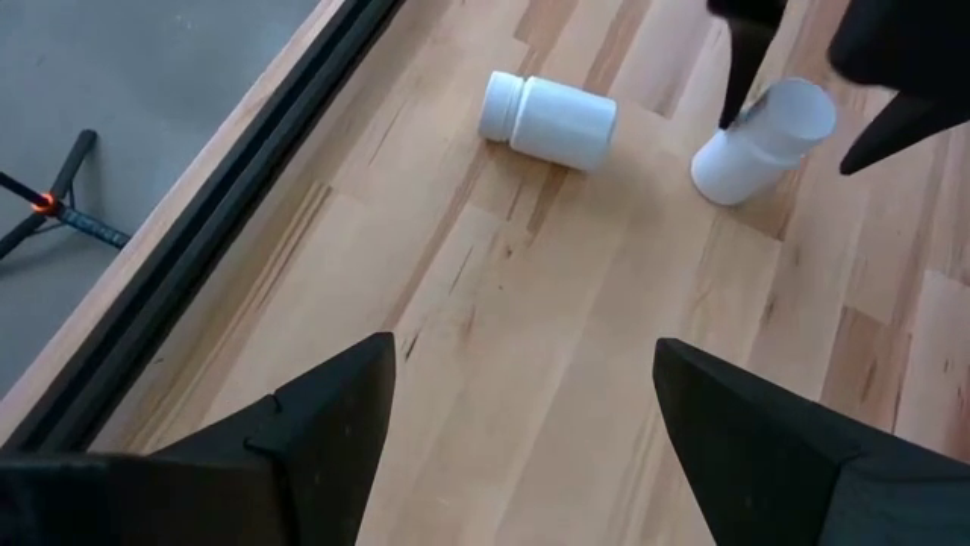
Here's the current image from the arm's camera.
**From the wrist cam's point of view, where is the round white cap located at (500, 105) relative to the gripper's aim, horizontally and vertically?**
Shift it 0 in left and 2 in up.

**Along the gripper's pointing direction, would the round white cap located at (500, 105) lie beyond a 10 in advance?**
No

